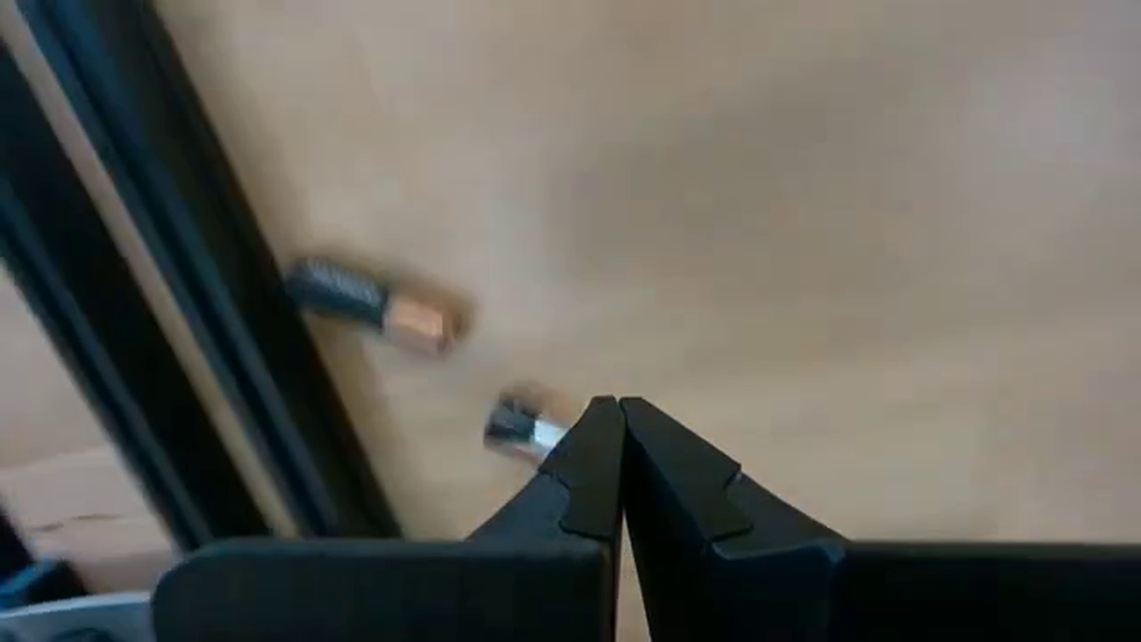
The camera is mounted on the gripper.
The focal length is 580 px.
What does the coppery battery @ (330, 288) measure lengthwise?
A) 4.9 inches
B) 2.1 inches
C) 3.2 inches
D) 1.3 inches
B
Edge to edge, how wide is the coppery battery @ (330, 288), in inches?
0.5 inches
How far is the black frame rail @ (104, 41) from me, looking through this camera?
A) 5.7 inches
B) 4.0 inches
A
